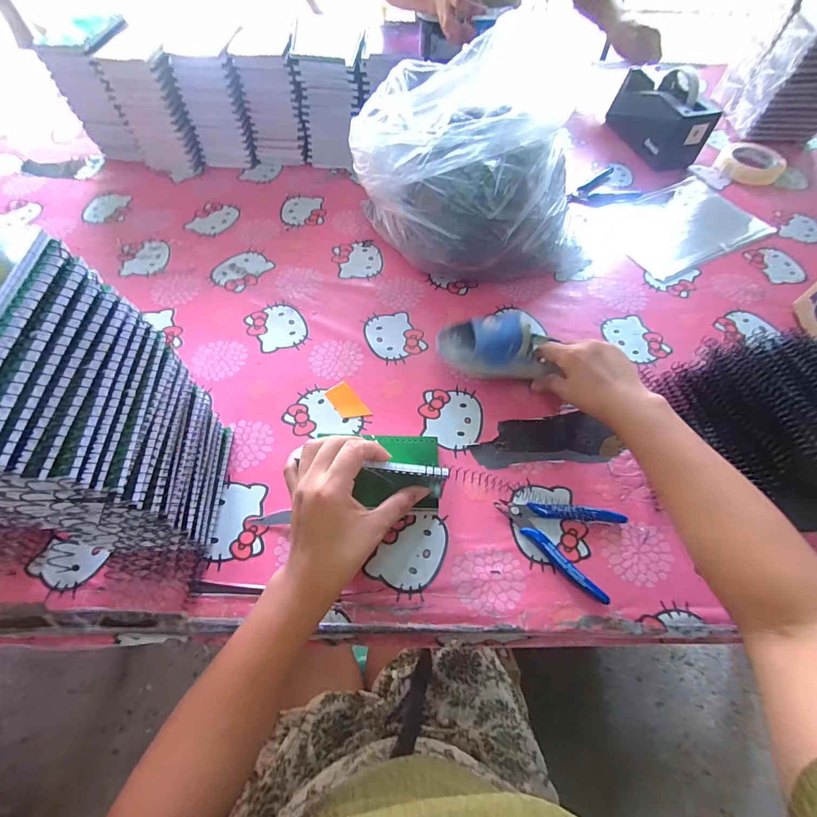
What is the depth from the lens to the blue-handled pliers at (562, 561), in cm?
39.6
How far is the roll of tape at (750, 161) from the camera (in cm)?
74.2
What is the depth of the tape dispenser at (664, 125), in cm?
74.2
